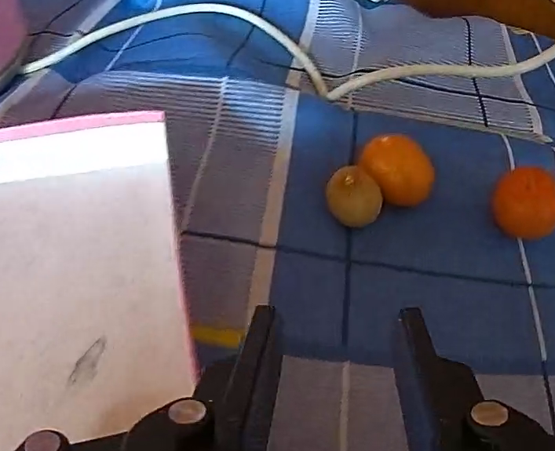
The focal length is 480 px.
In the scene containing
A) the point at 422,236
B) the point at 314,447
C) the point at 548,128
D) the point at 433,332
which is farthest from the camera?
the point at 548,128

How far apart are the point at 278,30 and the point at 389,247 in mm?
199

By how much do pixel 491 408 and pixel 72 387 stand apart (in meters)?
0.151

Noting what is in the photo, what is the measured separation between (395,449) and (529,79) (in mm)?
298

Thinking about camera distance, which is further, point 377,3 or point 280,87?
point 377,3

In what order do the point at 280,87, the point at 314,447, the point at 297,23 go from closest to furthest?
the point at 314,447, the point at 280,87, the point at 297,23

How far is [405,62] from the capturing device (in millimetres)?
311

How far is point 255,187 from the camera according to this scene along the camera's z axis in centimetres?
23.9

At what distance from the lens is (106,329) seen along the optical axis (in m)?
0.183

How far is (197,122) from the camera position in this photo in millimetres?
262

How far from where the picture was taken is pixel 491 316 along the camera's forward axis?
20.5 centimetres

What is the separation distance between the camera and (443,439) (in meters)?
0.073

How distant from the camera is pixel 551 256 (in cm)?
22.7

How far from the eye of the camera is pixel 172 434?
77 millimetres

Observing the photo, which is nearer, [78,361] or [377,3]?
[78,361]

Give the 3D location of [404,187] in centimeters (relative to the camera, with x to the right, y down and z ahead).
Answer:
(6.2, -1.8, 22.8)

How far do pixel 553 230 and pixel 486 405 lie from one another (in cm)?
18.4

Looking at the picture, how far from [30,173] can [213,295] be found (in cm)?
11.6

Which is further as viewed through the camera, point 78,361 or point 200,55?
point 200,55

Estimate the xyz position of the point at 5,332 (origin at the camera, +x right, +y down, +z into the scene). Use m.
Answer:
(-0.116, 0.046, 0.177)

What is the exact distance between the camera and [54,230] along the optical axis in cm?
20.9

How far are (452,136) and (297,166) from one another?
0.310ft

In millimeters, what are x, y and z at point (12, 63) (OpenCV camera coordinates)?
(-179, -102, 272)
